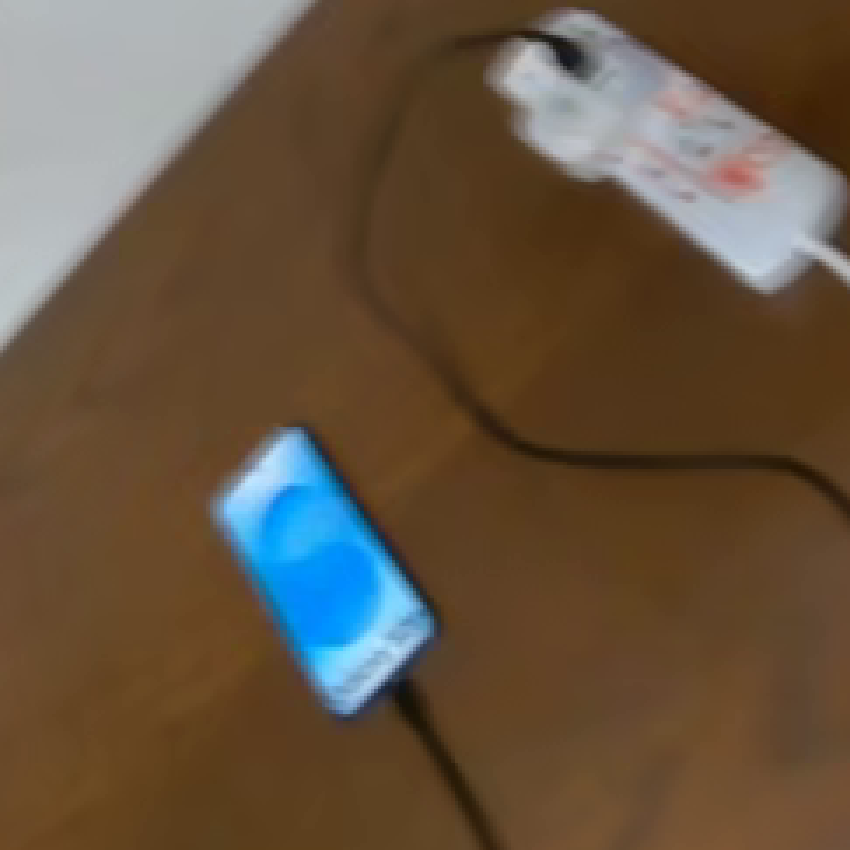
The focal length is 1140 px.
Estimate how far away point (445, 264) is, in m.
0.656
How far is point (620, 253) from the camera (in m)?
0.592
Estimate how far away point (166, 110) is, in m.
0.810
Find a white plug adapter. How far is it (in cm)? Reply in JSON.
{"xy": [617, 117], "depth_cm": 56.6}
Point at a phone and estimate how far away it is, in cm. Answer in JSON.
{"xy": [348, 606], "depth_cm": 60.1}
